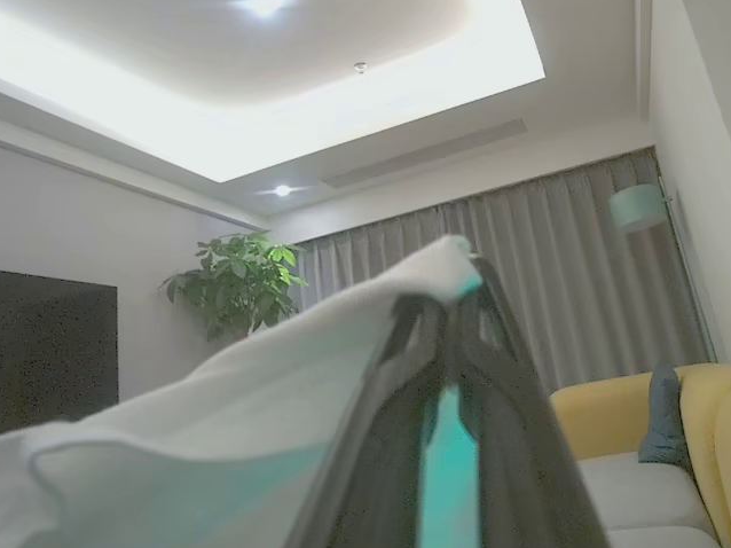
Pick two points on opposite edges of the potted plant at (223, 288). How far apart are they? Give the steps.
Actual size ~ 73.1 cm
Endpoints: (173, 302), (290, 270)
Size in the image = sqrt((290 - 173)**2 + (302 - 270)**2) = 121 px
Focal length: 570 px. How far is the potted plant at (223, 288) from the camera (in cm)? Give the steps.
Distance from the camera = focal length * actual size / size in the image = 570 * 73.1 / 121 = 344.4 cm
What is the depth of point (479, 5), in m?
2.616
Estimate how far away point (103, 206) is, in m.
3.163
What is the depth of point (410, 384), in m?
0.074
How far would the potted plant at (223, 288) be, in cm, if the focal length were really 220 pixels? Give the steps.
Distance from the camera = focal length * actual size / size in the image = 220 * 73.1 / 121 = 132.9 cm
